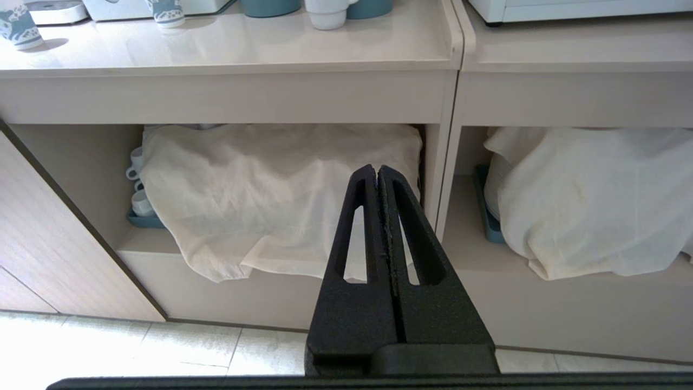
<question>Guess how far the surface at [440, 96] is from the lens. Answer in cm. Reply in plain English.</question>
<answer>The depth at the surface at [440, 96] is 52.5 centimetres.</answer>
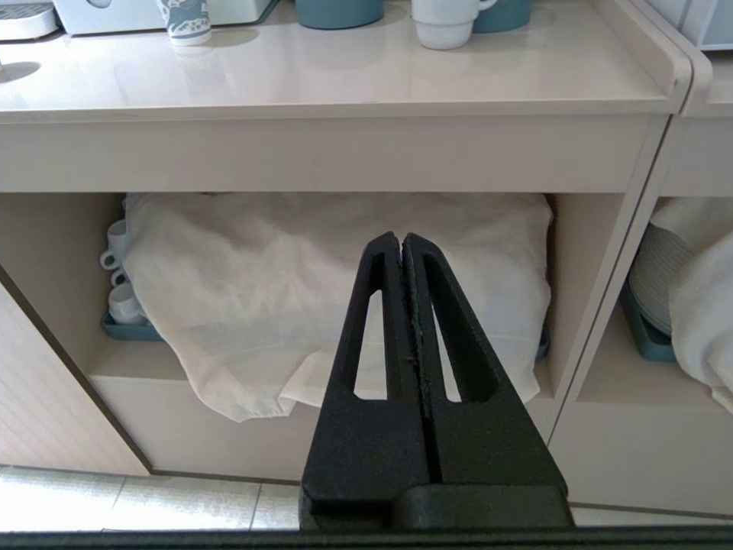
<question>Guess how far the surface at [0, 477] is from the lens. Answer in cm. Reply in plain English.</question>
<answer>The depth at the surface at [0, 477] is 117.0 centimetres.</answer>
